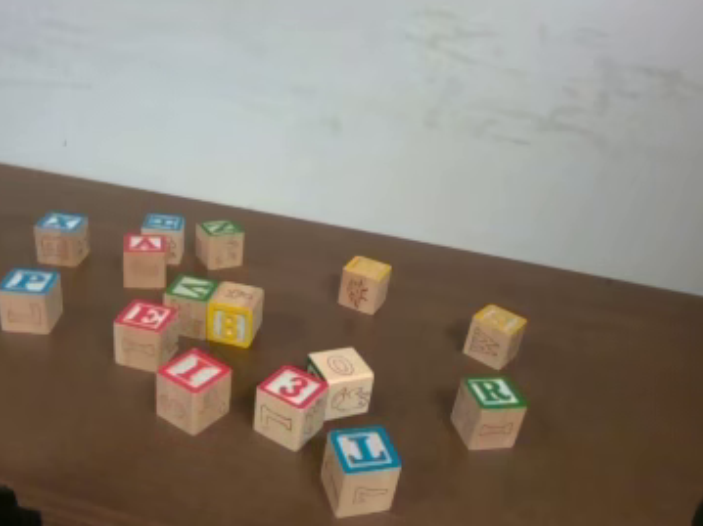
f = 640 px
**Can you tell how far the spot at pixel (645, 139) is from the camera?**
56.6cm.

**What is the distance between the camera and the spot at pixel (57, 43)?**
59.5cm.

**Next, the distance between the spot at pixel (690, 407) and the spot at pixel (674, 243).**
20.8cm.

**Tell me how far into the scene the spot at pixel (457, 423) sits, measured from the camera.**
38.5cm.

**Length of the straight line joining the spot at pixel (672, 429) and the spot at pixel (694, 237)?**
24.7cm.

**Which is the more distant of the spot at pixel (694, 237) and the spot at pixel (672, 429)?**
The spot at pixel (694, 237).

